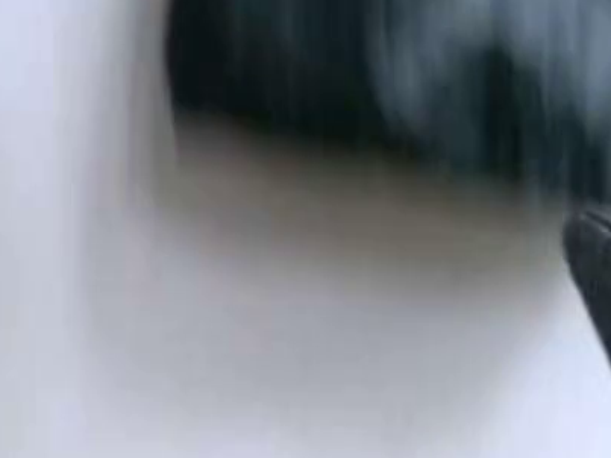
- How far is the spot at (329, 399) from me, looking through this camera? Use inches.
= 18.8
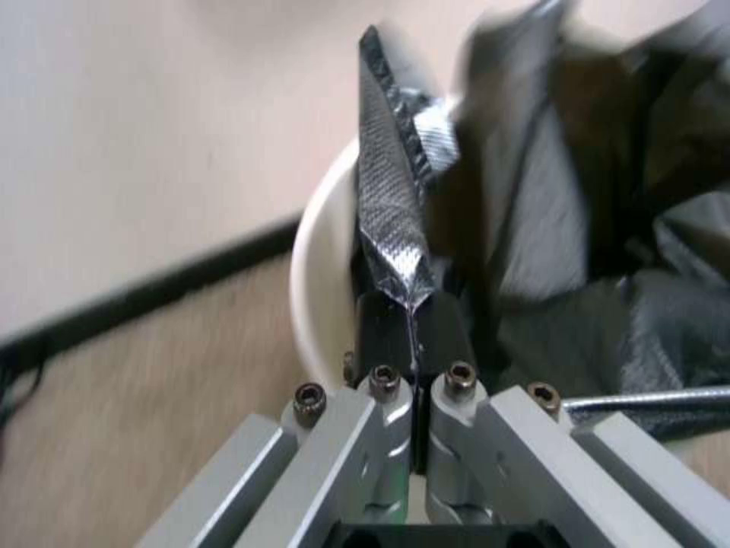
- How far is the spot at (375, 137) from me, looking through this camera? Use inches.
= 5.9
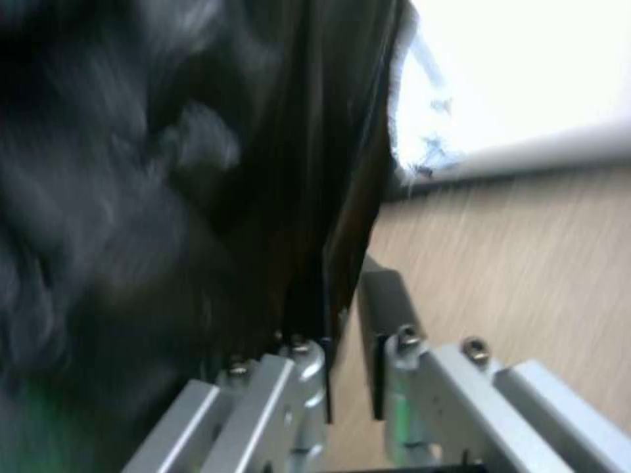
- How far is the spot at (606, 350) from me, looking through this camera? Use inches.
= 13.7
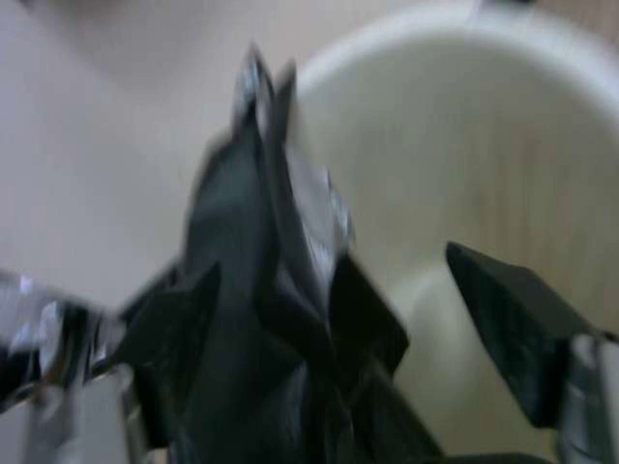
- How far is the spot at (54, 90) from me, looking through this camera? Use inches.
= 15.8
